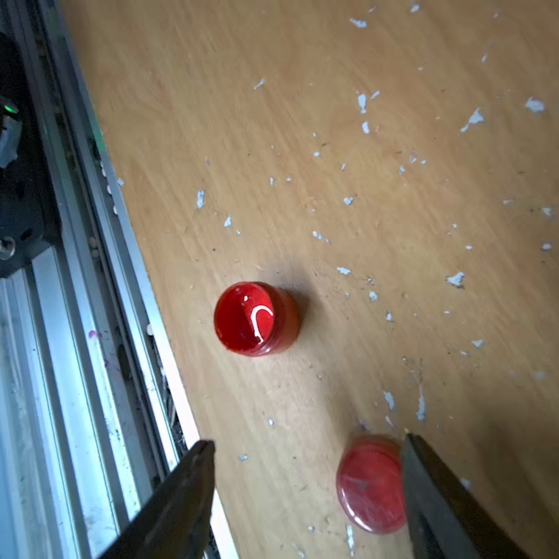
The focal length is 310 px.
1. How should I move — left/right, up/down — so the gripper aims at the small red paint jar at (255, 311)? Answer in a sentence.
The end effector points straight at the small red paint jar at (255, 311) after shifting 0.023 m to the left and 0.006 m up.
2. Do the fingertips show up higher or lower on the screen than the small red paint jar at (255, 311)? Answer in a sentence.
In the image, the fingertips appear lower than the small red paint jar at (255, 311).
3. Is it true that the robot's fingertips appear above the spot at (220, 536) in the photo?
Yes.
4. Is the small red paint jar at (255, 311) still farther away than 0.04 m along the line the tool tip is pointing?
yes
